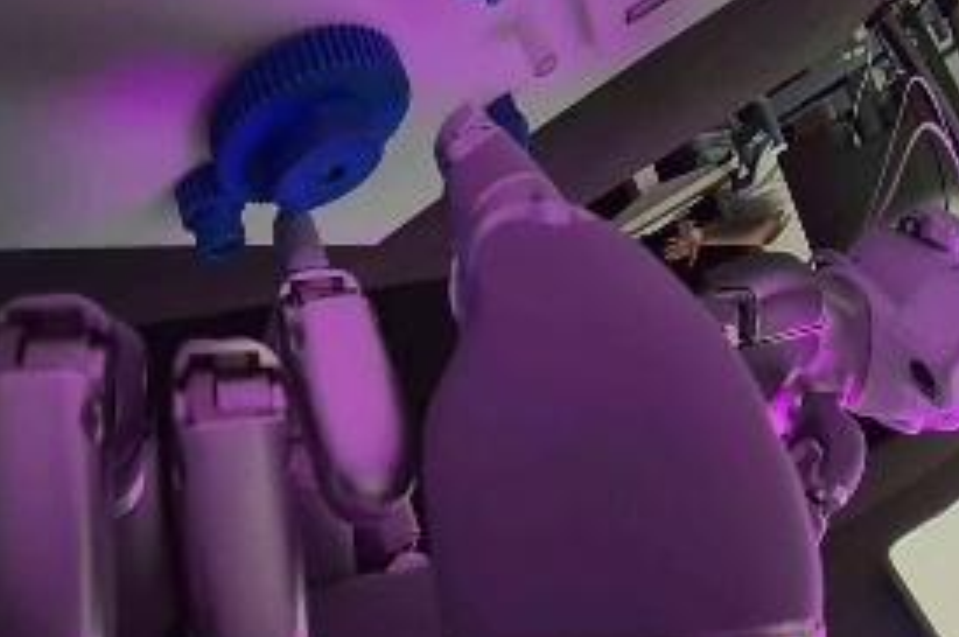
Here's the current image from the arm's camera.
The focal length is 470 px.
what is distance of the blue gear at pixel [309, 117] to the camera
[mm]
Estimated at 122 mm.
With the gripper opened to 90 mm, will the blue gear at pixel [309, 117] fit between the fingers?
yep
